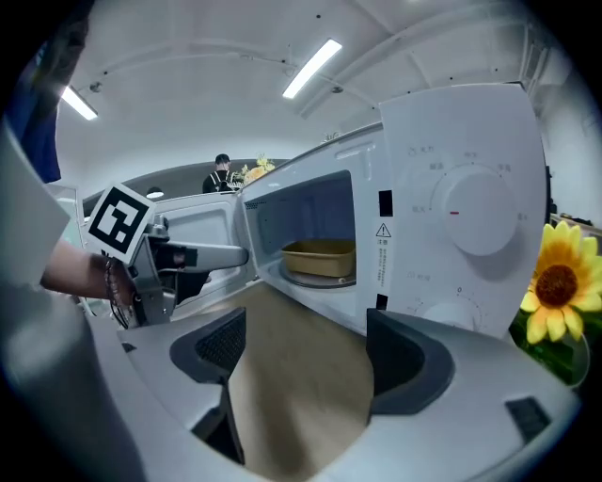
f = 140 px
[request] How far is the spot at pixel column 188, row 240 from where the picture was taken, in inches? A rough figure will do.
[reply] approximately 10 inches
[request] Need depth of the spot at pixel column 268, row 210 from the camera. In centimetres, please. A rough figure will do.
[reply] approximately 38 centimetres
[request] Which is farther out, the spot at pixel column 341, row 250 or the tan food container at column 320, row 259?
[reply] the spot at pixel column 341, row 250
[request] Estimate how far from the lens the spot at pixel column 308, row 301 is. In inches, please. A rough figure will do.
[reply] approximately 9 inches
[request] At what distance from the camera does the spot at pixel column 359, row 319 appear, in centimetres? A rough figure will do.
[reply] approximately 16 centimetres
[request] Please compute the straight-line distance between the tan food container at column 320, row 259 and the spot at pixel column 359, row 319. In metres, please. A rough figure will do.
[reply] approximately 0.13 metres
